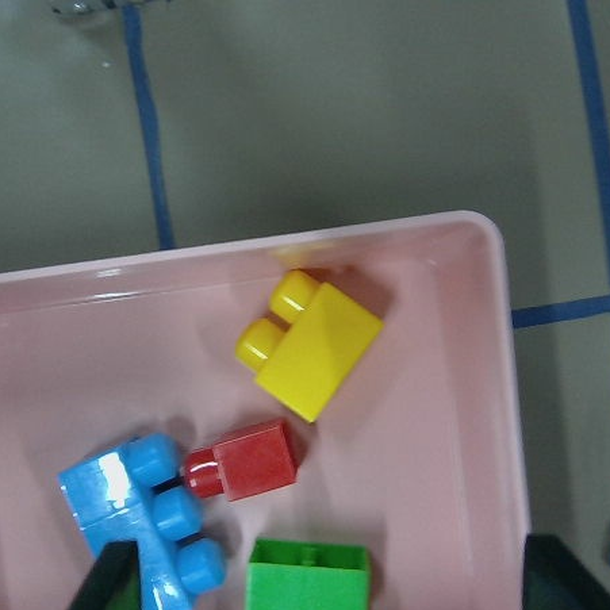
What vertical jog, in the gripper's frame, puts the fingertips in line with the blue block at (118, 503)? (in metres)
Down: 0.055 metres.
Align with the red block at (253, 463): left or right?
Left.
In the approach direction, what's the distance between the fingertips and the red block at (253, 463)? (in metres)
0.164 metres.
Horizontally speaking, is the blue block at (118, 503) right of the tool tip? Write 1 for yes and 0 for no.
0
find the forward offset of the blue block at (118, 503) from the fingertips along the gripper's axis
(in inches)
6.4 inches.
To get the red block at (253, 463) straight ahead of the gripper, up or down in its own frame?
Down.
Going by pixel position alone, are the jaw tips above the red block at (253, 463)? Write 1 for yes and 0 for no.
0.
